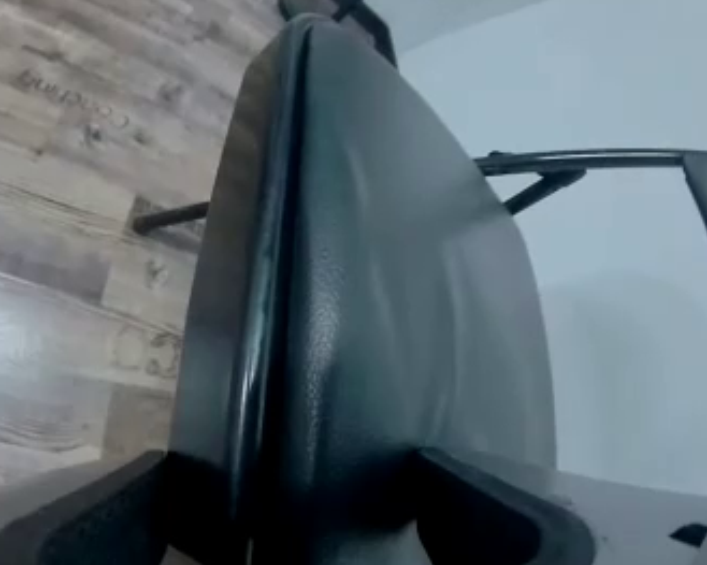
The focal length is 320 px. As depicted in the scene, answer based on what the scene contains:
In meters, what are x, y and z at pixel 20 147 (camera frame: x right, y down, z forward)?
(-0.457, -0.204, 0.296)

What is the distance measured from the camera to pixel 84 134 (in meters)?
0.38

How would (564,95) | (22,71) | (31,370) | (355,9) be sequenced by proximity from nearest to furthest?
1. (31,370)
2. (22,71)
3. (564,95)
4. (355,9)

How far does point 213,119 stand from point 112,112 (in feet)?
0.68

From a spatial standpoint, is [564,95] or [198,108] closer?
[198,108]

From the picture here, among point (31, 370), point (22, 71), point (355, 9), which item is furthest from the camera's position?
point (355, 9)

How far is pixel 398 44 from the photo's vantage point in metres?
1.32

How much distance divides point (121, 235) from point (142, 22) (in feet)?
1.72

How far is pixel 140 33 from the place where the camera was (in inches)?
19.44

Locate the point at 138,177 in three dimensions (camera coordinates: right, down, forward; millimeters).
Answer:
(-335, -174, 435)

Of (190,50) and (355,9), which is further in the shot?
(355,9)

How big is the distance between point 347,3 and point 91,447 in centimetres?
143.7

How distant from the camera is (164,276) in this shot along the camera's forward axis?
1.413 feet

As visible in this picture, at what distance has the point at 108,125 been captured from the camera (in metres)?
0.41

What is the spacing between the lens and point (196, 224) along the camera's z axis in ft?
1.63

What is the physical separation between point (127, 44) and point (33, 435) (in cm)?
70.6

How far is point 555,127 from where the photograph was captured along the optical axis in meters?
0.74

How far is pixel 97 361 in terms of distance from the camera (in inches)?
12.91

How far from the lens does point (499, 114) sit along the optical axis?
864 mm

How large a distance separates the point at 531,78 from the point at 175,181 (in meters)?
0.96

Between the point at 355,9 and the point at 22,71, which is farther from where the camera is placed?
the point at 355,9

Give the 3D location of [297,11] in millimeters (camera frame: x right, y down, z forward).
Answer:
(-153, -943, 941)

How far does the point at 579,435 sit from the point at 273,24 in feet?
4.29
